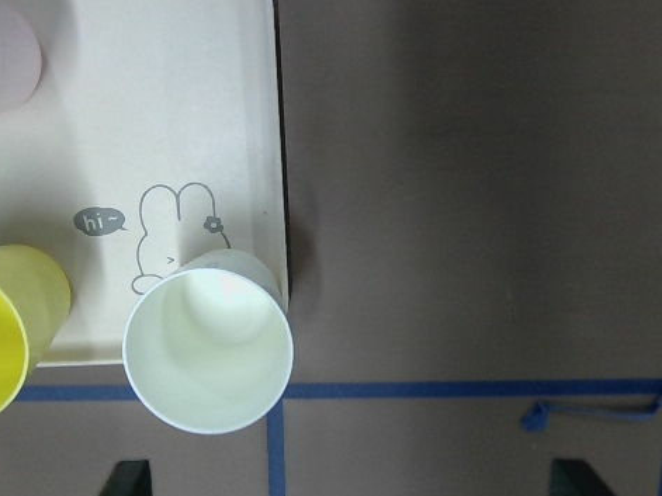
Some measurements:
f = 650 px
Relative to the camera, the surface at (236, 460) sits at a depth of 39 cm.
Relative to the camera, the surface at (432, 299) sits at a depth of 37 cm.
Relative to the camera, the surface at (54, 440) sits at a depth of 38 cm.
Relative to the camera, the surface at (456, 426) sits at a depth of 39 cm.
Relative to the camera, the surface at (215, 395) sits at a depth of 32 cm.
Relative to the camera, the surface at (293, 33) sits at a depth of 33 cm.
